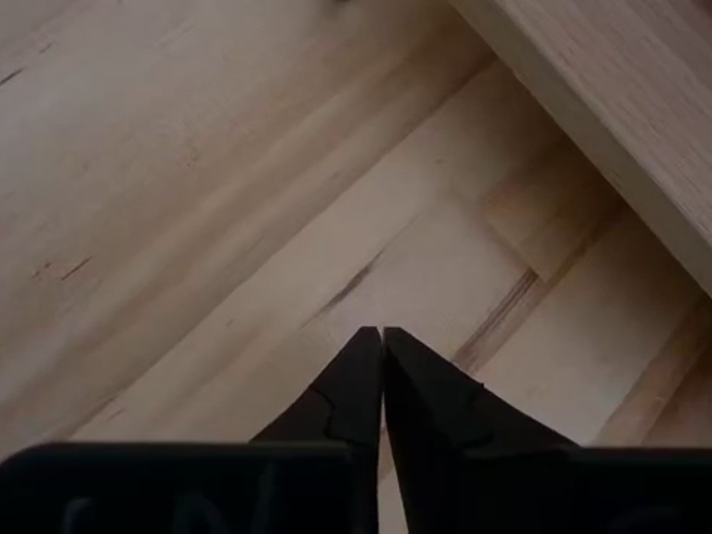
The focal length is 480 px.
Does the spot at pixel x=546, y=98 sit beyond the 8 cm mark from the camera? yes
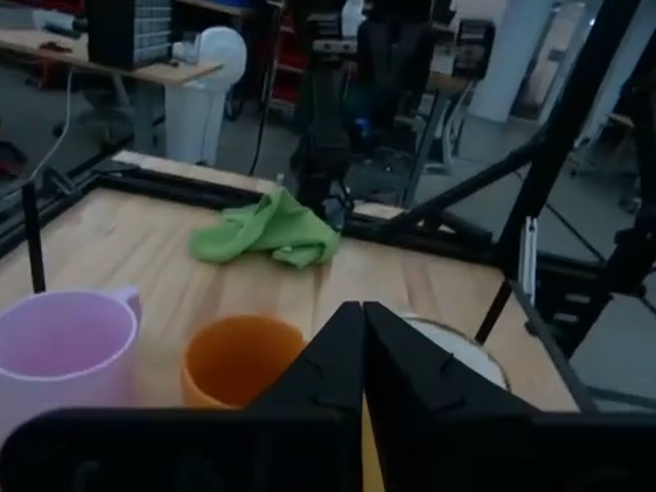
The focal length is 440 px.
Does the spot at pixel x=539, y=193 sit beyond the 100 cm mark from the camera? no
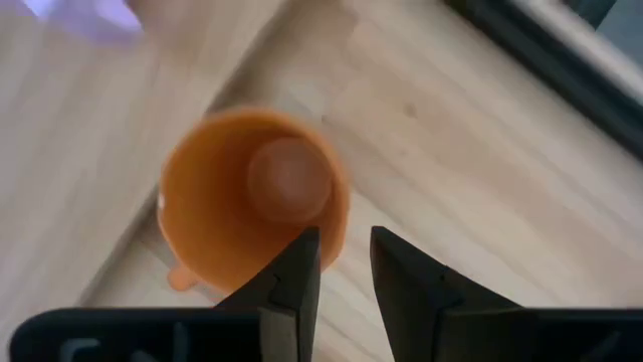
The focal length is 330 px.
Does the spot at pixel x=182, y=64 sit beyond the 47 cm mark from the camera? no
